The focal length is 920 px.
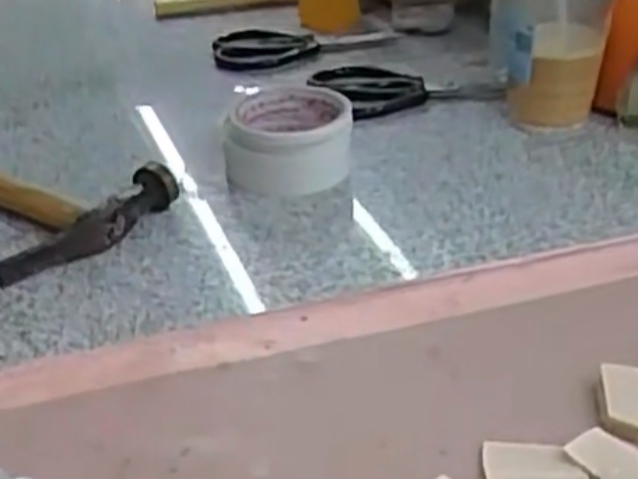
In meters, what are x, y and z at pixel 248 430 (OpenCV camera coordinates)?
(-0.035, 0.093, 0.446)

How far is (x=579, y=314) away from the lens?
519 millimetres

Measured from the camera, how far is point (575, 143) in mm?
713

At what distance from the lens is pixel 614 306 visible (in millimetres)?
523

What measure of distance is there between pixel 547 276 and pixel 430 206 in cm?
10.9

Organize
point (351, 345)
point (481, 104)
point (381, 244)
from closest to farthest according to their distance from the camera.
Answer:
point (351, 345) < point (381, 244) < point (481, 104)

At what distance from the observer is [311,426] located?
448 millimetres

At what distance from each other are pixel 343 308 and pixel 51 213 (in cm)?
22.6

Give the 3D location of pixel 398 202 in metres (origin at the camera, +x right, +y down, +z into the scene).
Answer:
(0.055, -0.025, 0.647)

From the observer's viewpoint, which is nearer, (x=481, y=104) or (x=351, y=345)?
(x=351, y=345)

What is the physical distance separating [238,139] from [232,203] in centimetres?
4.6

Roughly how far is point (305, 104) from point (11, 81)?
38.9 cm

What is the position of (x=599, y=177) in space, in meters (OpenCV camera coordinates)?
(0.197, -0.043, 0.658)

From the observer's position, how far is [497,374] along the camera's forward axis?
47.6 cm

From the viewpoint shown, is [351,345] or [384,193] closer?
[351,345]

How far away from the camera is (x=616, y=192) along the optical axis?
0.639m

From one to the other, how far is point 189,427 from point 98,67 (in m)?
0.614

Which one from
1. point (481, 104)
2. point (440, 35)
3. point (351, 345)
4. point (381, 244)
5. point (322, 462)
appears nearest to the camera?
point (322, 462)

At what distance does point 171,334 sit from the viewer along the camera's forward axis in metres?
0.523

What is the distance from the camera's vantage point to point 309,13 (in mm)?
1101

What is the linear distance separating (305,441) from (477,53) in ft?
1.757

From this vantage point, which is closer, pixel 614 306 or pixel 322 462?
pixel 322 462

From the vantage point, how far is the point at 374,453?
43.0 cm
